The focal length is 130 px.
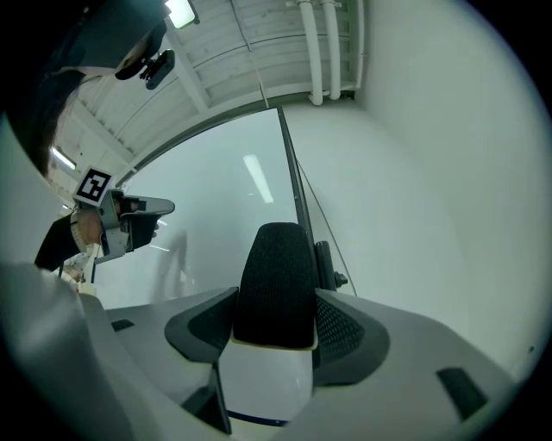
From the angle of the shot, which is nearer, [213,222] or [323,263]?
[323,263]

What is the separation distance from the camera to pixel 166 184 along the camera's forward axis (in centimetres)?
38.1

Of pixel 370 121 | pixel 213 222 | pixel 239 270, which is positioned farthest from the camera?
pixel 370 121

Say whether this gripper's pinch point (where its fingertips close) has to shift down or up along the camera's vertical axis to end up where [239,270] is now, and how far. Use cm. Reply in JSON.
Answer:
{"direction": "down", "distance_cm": 2.9}

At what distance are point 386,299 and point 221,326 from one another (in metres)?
0.581

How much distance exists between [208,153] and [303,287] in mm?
480

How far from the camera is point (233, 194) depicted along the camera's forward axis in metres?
0.279

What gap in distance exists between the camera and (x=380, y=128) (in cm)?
75.6

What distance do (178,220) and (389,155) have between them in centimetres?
112.7

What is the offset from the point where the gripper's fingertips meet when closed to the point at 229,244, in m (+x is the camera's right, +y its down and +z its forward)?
(-0.080, -0.013, 0.128)

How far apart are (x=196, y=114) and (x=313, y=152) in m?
1.446

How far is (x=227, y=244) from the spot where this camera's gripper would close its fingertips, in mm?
156

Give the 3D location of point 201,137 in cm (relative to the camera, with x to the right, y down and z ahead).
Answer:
(-33.0, -37.7, 46.8)

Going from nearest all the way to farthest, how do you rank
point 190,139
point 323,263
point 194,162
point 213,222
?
point 323,263, point 213,222, point 194,162, point 190,139

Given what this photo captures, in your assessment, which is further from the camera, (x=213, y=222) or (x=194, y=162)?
(x=194, y=162)

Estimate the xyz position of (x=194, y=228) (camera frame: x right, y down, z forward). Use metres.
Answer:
(-0.187, 0.014, 0.270)

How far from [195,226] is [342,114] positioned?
1402mm

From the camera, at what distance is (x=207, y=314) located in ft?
0.207

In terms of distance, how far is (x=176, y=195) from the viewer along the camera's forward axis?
0.337 meters

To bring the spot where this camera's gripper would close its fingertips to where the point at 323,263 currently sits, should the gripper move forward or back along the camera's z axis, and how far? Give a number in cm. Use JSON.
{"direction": "forward", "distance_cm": 6.7}

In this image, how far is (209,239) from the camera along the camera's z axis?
0.819 ft

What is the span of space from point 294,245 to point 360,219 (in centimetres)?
52.6

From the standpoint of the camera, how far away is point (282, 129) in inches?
13.33

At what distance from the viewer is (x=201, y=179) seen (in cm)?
33.5

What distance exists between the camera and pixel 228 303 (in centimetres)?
8.9

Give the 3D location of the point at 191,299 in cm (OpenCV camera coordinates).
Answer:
(-5.7, 5.1, 7.1)

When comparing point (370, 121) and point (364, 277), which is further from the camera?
point (370, 121)
